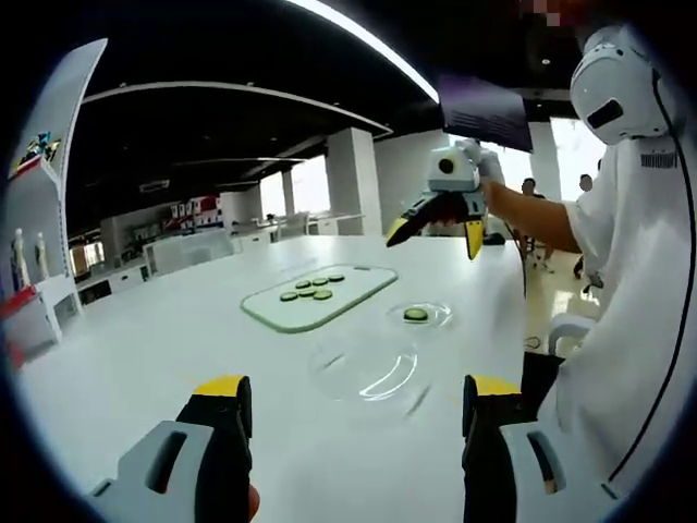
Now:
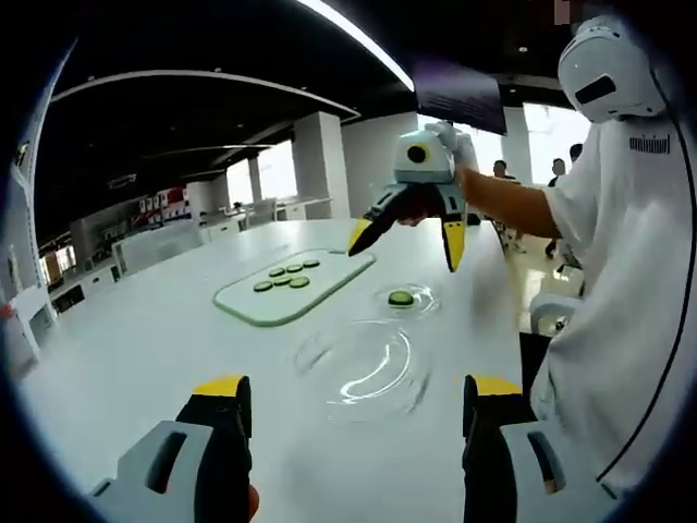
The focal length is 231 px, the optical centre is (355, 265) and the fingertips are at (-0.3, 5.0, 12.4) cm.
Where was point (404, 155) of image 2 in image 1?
[436, 166]
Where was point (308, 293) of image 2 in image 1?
[331, 305]
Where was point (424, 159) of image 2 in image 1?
[452, 170]
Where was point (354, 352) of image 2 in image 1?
[364, 360]
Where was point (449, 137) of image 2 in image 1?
[474, 152]
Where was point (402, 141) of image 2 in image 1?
[434, 154]
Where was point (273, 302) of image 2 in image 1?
[297, 311]
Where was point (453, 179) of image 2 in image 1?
[477, 188]
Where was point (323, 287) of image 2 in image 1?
[346, 300]
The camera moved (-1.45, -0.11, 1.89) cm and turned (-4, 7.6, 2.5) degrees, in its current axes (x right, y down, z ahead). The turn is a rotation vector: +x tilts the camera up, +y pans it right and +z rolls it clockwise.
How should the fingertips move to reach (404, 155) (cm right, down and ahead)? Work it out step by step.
Match in image 1: (436, 166)
Lens distortion: too large to triangulate
Depth by eye ≈ 25.1 cm
Right of the camera ≈ 5.9 cm
Down from the camera ≈ -13.3 cm
Offset = (right, down, depth) − fingertips = (5.9, -13.3, 25.1) − (-0.3, 5.0, 12.4) = (6.2, -18.3, 12.7) cm
Between the fingers? no
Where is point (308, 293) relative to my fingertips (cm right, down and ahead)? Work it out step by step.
Match in image 1: (331, 305)
Lens distortion: small
Corrected for the turn = (331, 305) rotated by (4, -7.6, -2.5) degrees = (301, 291)
Shift in x = 301 − 308 = -7 px, too small to triangulate
Depth by eye ≈ 32.0 cm
Right of the camera ≈ -6.6 cm
Down from the camera ≈ 4.0 cm
Offset = (right, down, depth) − fingertips = (-6.6, 4.0, 32.0) − (-0.3, 5.0, 12.4) = (-6.3, -1.0, 19.6) cm
Between the fingers? no
